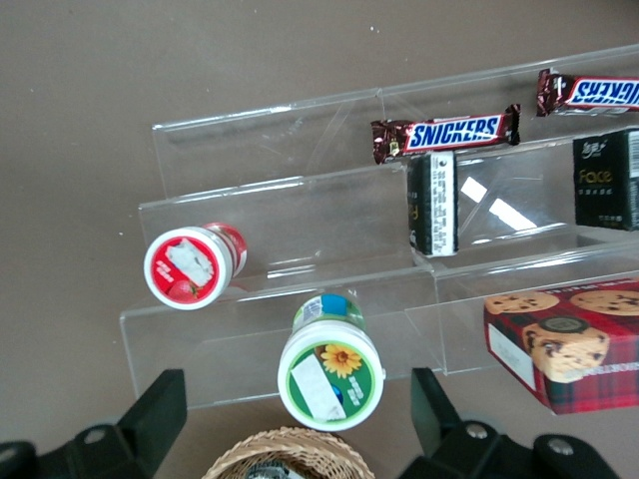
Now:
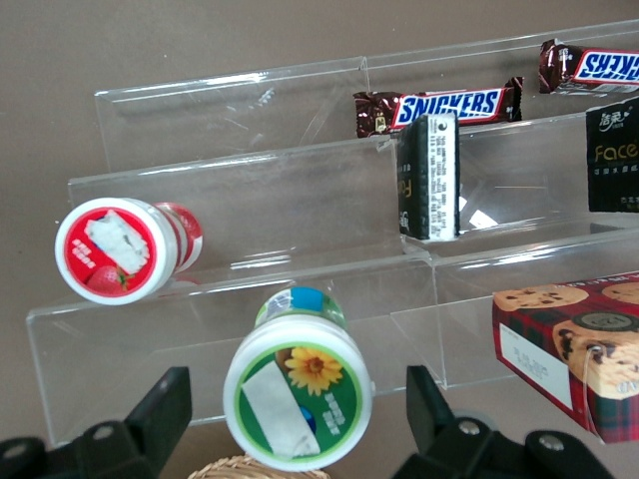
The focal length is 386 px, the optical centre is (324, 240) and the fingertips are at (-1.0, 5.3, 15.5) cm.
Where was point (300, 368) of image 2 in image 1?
[331, 358]
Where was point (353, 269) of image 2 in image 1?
[371, 279]
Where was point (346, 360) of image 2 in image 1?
[364, 354]
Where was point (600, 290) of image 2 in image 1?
[569, 298]
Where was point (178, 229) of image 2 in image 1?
[230, 247]
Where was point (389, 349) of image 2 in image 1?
[400, 342]
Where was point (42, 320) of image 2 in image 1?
[131, 320]
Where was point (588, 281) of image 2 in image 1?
[563, 289]
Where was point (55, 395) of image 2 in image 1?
[141, 377]
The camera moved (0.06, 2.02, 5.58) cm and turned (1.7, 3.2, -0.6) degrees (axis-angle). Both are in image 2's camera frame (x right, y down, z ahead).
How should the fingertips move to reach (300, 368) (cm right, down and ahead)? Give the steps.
In image 1: (331, 358)
Lens distortion: small
Without the rotation = (331, 358) rotated by (-1.7, -3.2, 0.6) degrees = (308, 371)
Disparity in x = 308 − 300 = 8 px, too small to triangulate
Estimated depth ≈ 13.5 cm
Right of the camera = (x − centre x) × depth ÷ focal length = (300 − 324) × 13.5 ÷ 386 = -0.8 cm
Down from the camera = (y − centre y) × depth ÷ focal length = (368 − 240) × 13.5 ÷ 386 = 4.5 cm
Offset = (right, down, depth) − fingertips = (-0.8, 4.5, 13.5) − (-1.0, 5.3, 15.5) = (0.2, -0.8, -2.0) cm
Between the fingers? maybe
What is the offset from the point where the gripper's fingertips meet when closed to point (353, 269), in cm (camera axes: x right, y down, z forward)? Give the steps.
In image 1: (371, 279)
Lens distortion: small
Without the rotation = (371, 279) rotated by (-1.7, -3.2, 0.6) degrees = (349, 291)
Disparity in y = 291 − 269 = 22 px
Pixels from centre = 291 − 240 = 51 px
Depth = (focal length × move down − pixels from centre × move ahead) ÷ disparity = (386 × 2.02 − 51 × 5.58) ÷ 22 = (779.72 − 284.58) ÷ 22 = 495.14 ÷ 22 = 22.5 cm
Right of the camera = (x − centre x) × depth ÷ focal length = (353 − 324) × 22.5 ÷ 386 = 1.7 cm
Down from the camera = (y − centre y) × depth ÷ focal length = (269 − 240) × 22.5 ÷ 386 = 1.7 cm
Offset = (right, down, depth) − fingertips = (1.7, 1.7, 22.5) − (-1.0, 5.3, 15.5) = (2.7, -3.6, 7.0) cm
Between the fingers? no
